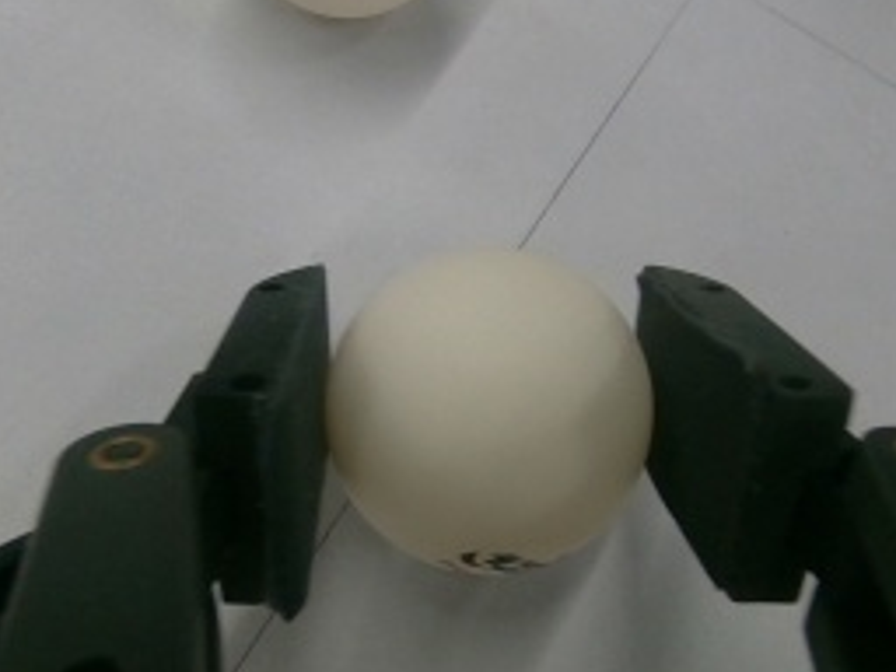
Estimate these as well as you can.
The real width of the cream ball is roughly 3.9 cm.
